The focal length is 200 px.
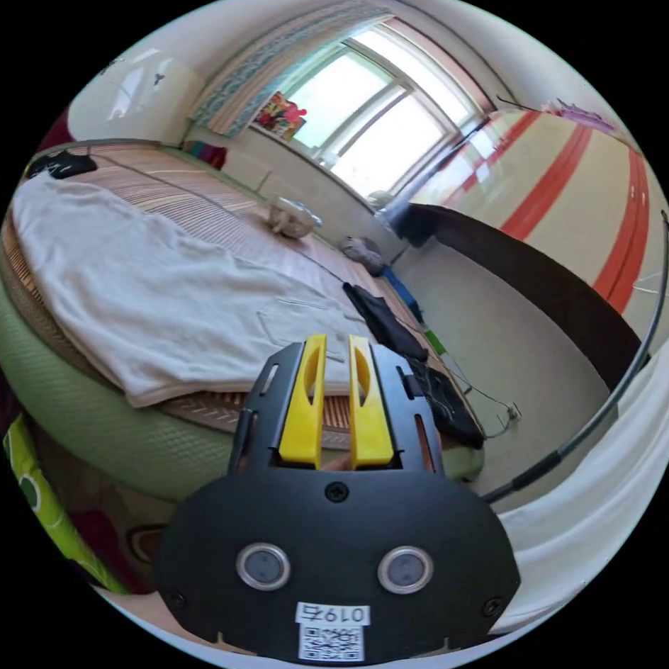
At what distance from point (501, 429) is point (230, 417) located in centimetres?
151.9

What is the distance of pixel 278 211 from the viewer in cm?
101.6

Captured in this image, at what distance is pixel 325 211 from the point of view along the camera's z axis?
1953 mm

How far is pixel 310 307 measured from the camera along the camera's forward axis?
1.723ft

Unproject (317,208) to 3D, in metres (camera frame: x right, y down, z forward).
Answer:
(-0.188, -1.364, 1.918)

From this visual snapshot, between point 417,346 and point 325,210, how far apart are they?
5.922 ft

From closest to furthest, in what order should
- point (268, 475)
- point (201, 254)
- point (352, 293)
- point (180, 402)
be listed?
point (268, 475)
point (180, 402)
point (201, 254)
point (352, 293)

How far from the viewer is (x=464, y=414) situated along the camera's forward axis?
2.256ft

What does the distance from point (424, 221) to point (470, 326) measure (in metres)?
1.160

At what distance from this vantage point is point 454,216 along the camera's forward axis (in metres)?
1.039

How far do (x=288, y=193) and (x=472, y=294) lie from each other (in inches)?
80.42

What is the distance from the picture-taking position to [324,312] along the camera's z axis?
54.7 centimetres

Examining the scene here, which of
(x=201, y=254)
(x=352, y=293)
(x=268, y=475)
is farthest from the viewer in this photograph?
(x=352, y=293)

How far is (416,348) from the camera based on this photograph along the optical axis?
92.9 centimetres

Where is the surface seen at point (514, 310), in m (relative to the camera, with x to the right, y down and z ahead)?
(1.309, -0.184, 1.079)

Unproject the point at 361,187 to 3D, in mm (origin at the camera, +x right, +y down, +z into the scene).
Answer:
(314, -1804, 2050)

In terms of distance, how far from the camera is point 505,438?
887 millimetres

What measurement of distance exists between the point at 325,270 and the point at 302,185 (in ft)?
4.744

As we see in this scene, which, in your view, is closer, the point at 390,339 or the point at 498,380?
the point at 390,339

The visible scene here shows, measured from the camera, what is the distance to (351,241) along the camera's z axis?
2.020 metres

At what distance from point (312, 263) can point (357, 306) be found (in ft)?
1.115

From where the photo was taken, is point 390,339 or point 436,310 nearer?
point 390,339

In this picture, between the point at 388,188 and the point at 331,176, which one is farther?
the point at 388,188
